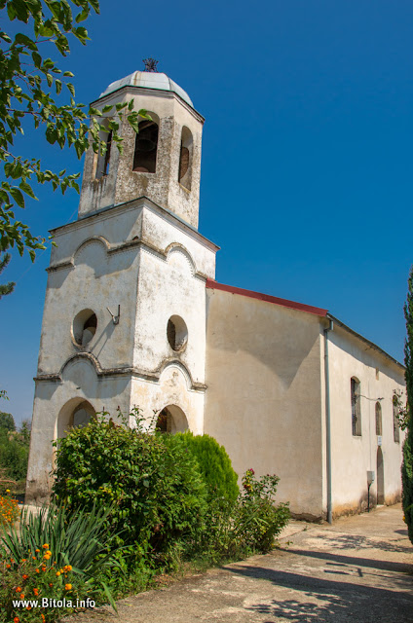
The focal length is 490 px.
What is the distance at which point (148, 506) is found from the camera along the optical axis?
248 inches

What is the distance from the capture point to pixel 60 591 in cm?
460

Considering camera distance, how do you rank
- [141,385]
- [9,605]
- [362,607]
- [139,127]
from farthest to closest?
[139,127] > [141,385] > [362,607] > [9,605]

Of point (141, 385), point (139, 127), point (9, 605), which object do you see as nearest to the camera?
point (9, 605)

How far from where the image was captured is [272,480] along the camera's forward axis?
8938 millimetres

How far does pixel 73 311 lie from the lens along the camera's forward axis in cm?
1366

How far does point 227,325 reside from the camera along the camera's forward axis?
14320 mm

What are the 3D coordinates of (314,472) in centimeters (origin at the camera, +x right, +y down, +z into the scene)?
(264, 395, 1191)

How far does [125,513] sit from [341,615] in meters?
2.72

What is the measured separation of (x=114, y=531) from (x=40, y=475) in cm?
770

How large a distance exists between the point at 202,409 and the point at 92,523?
27.6 ft

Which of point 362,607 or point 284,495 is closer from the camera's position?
point 362,607

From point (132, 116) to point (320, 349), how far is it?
9.04 m

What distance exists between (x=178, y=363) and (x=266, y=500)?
5.40 m

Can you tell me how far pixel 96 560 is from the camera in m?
5.68

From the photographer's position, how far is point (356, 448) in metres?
14.5

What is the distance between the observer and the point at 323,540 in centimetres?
976

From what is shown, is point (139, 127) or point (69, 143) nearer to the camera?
point (69, 143)

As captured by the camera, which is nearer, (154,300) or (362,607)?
(362,607)

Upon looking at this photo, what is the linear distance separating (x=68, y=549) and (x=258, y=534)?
4021mm

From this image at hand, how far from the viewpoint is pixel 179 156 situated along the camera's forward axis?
14.6 meters

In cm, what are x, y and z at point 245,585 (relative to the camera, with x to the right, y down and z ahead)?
(51, 352, 623)

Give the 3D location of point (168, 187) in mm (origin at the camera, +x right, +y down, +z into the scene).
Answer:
(-1100, -3549, 13883)
